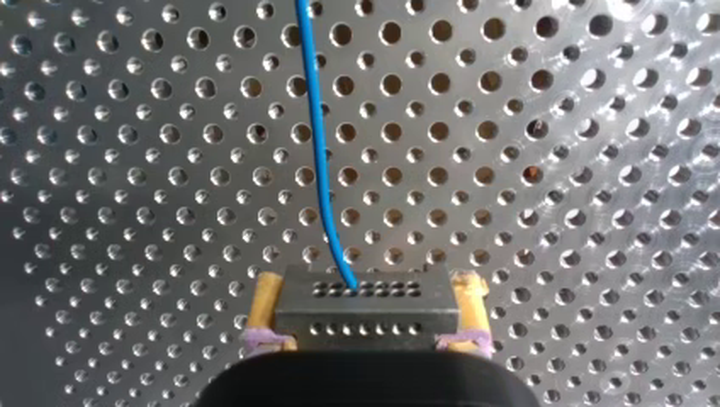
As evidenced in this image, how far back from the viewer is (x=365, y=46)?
20.9 centimetres

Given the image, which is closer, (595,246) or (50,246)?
(595,246)

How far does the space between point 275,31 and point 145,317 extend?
0.166 m

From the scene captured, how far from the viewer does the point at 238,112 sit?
0.737 feet

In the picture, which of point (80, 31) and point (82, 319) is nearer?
point (80, 31)

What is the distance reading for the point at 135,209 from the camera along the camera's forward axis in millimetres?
249

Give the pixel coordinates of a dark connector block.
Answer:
(360,306)

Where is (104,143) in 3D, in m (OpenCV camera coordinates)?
(-0.119, -0.034, 0.237)

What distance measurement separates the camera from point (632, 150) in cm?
21.4

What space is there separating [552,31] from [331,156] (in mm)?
103

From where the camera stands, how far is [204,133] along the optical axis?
230mm

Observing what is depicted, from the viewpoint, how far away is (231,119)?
0.741 feet

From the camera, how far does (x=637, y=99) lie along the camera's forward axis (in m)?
0.206

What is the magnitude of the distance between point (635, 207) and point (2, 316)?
33.0 cm

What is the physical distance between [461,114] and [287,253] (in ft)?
0.344

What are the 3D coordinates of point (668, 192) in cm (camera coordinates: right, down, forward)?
(13.1, -1.1, 22.0)

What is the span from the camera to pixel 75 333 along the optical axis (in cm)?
28.3

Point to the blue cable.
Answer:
[320,144]

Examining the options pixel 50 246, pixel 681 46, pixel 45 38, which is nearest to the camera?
pixel 681 46
